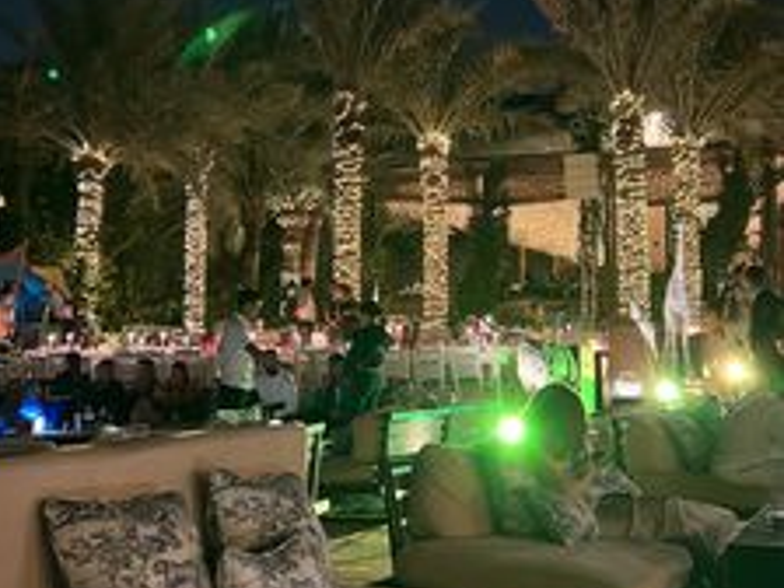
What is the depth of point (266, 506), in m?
4.44
